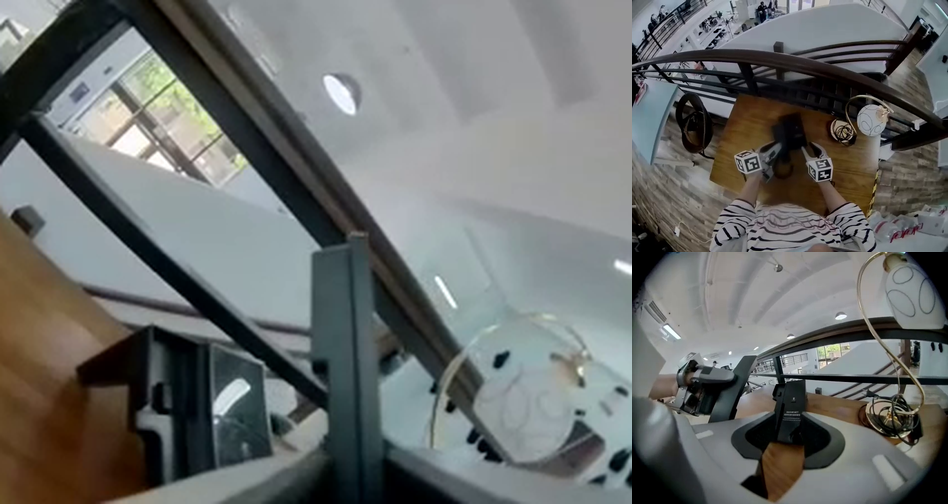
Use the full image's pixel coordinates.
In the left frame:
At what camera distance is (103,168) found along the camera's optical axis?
155.9 centimetres

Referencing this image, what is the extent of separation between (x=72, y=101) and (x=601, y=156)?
7.535m

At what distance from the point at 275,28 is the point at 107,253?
5732mm

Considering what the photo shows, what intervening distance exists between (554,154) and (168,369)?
3.229 metres

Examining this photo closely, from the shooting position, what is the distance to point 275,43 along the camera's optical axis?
598.1 cm

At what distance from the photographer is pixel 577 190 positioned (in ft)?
6.715

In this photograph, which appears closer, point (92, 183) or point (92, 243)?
point (92, 183)

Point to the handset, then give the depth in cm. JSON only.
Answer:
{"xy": [177, 402], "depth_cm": 21.9}

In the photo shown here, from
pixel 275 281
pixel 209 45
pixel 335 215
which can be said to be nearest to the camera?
pixel 209 45

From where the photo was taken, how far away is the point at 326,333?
113 millimetres

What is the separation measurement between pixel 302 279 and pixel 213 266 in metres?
0.577

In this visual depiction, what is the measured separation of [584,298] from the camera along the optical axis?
309.9 centimetres

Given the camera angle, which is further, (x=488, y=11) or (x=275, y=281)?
(x=488, y=11)

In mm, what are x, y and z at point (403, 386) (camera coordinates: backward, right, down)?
(-4052, 1122, 1753)

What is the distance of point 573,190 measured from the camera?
2.073m

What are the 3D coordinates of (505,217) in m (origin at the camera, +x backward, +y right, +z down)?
(-2.696, 1.653, -0.330)

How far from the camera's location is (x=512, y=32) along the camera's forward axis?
2.737m

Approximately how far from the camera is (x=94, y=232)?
1676mm
